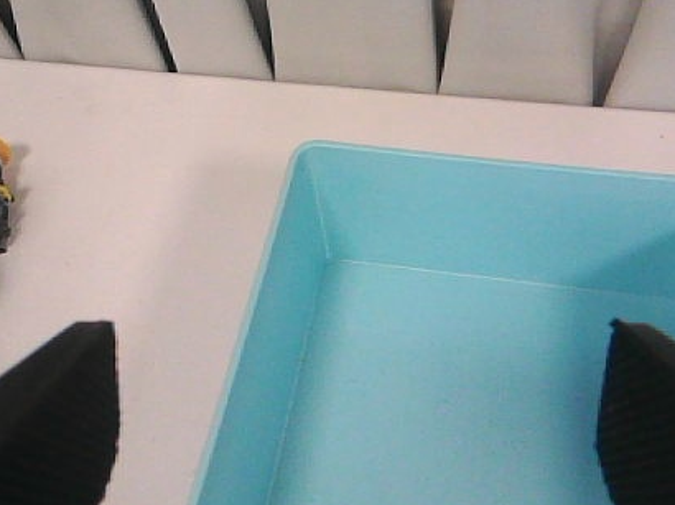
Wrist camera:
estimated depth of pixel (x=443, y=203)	0.451 meters.
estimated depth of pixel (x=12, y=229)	0.545 meters.
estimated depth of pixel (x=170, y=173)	0.569 meters.
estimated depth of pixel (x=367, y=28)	0.547 meters.
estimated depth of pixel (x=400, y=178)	0.440 meters.
